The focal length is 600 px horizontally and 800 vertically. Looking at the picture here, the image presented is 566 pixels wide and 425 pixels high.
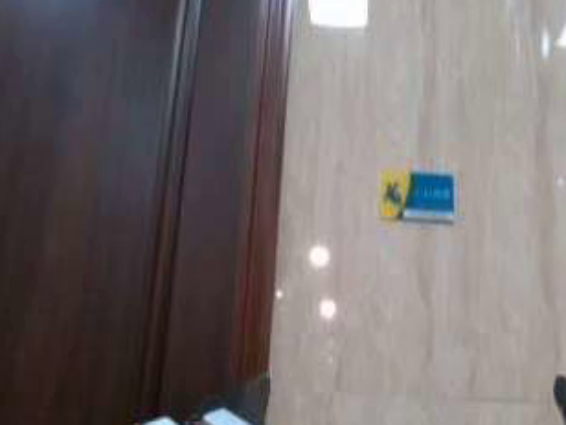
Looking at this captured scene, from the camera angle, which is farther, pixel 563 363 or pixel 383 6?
pixel 383 6

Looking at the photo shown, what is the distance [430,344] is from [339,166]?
246mm

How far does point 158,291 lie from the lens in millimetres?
999

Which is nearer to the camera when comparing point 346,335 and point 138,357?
point 346,335

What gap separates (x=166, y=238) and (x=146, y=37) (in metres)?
0.286

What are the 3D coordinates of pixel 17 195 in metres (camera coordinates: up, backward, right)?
(0.022, -1.060, -0.425)

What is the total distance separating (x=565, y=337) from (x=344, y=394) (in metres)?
0.328

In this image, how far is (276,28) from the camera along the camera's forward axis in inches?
38.12

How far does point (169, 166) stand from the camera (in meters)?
1.048

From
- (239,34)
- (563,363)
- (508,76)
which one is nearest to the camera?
(563,363)

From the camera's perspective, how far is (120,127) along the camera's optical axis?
1075 millimetres

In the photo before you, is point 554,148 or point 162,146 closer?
point 554,148

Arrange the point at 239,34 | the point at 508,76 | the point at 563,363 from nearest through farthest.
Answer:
the point at 563,363
the point at 508,76
the point at 239,34

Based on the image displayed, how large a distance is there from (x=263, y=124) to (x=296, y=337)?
24.9 cm

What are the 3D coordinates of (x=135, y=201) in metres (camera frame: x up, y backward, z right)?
(0.015, -1.039, -0.237)

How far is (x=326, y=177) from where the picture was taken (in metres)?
0.919

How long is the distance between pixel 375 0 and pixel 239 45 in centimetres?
25.4

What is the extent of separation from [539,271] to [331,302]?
31.3cm

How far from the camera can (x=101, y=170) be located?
105.8 cm

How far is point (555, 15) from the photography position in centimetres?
95.5

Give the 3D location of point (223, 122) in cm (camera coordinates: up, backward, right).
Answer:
(11.7, -105.7, -9.8)

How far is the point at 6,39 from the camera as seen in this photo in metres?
1.133

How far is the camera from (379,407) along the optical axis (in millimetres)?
827
